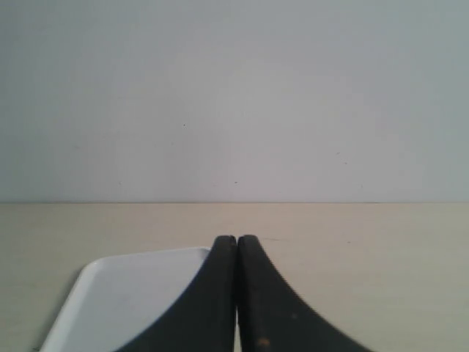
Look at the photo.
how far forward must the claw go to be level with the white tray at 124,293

about 0.293m

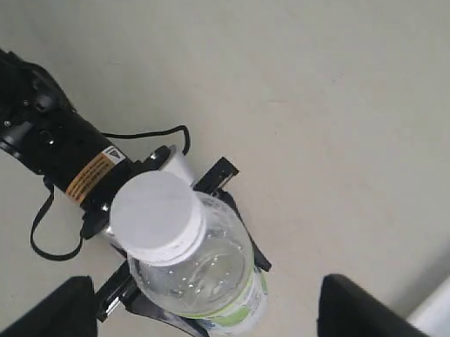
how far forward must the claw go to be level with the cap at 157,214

about 0.066m

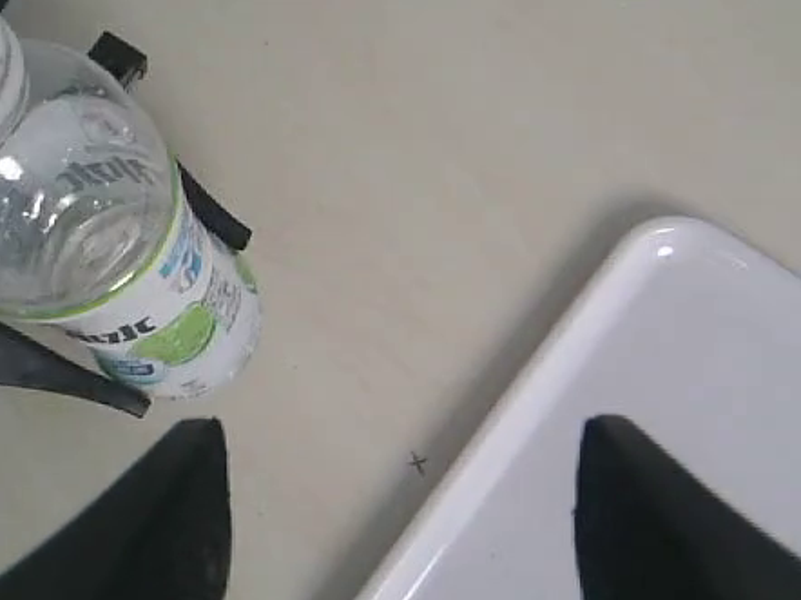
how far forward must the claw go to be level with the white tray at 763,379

about 0.237m

